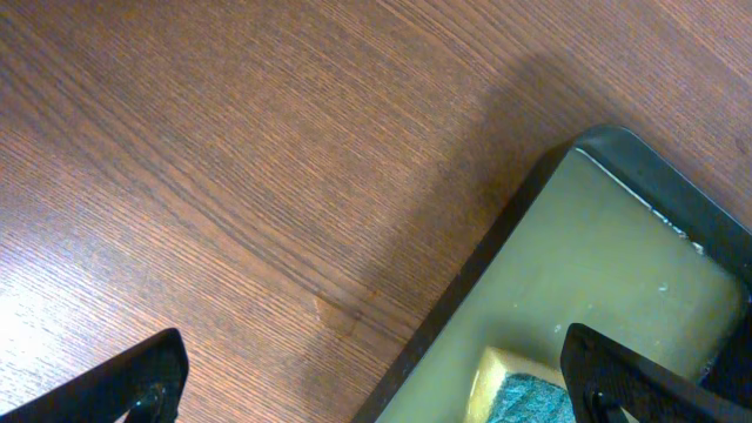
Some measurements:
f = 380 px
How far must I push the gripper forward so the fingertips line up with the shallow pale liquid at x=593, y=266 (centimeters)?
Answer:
Roughly 13.2 cm ahead of the tips.
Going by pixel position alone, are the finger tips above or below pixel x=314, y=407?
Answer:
In the photo, the finger tips are above pixel x=314, y=407.
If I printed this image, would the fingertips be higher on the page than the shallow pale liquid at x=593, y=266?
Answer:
No.
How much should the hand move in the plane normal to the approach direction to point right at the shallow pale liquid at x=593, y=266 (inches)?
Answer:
Shift 5.4 in right and 2.6 in down.
